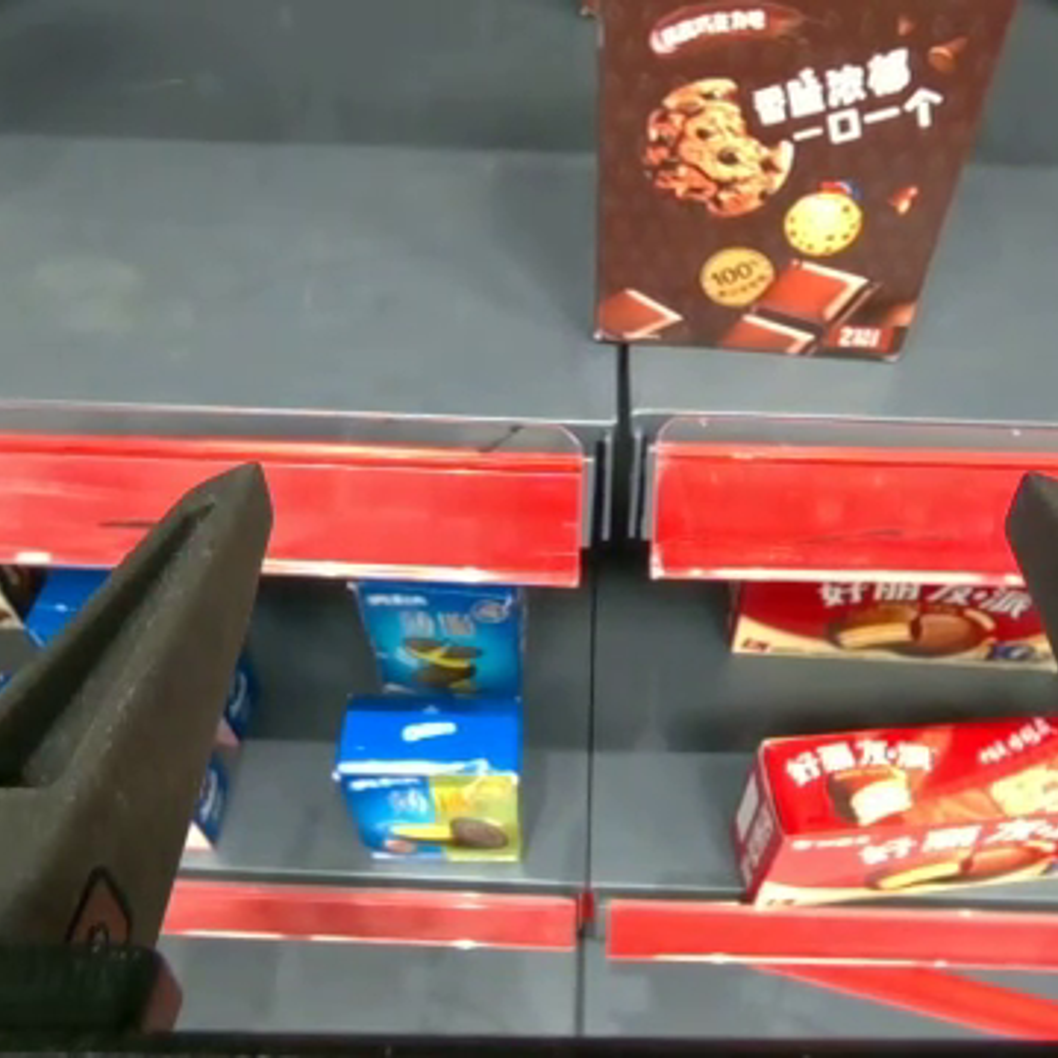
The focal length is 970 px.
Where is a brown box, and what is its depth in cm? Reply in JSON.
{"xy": [789, 104], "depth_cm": 24.0}
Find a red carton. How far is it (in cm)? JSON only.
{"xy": [906, 809], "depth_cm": 49.9}
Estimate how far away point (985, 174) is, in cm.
34.7
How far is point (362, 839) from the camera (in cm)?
54.8
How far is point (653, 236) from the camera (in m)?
0.271
